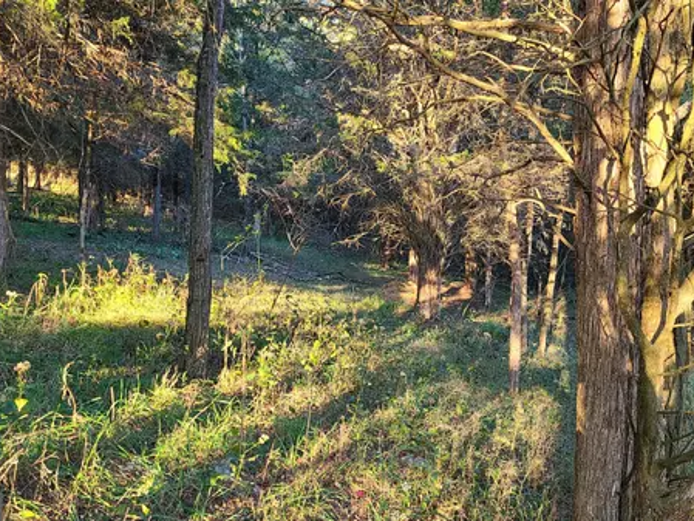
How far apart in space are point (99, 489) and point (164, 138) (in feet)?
36.1

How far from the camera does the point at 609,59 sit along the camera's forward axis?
2.46 metres

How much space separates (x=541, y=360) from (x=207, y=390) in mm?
10789

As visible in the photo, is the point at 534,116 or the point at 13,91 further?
the point at 13,91

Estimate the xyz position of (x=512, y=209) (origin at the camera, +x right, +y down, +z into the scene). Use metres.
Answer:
(2.94, -0.90, 8.45)

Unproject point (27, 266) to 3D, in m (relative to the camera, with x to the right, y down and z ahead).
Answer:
(-6.93, 0.14, 11.16)

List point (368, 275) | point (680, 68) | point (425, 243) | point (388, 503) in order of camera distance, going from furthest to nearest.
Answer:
point (368, 275)
point (425, 243)
point (388, 503)
point (680, 68)

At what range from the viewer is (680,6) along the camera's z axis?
1.76 metres

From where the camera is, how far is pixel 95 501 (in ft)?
9.63

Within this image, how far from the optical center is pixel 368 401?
5738 mm

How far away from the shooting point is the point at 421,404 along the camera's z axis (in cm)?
587

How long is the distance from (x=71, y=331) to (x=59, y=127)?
6269 millimetres

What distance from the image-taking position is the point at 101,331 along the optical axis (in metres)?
6.38

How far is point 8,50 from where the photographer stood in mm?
6601

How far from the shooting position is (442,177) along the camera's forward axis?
32.8 feet

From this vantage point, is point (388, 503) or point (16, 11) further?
point (16, 11)

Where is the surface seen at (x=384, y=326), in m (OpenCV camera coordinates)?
(0.98, 1.72, 12.52)

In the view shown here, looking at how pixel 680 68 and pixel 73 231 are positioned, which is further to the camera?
pixel 73 231

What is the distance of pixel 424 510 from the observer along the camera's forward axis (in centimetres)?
354

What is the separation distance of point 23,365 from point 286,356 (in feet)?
11.2

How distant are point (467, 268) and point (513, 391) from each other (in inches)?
585

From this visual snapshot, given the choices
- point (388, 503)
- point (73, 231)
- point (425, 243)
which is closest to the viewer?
point (388, 503)

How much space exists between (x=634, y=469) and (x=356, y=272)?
2604 centimetres
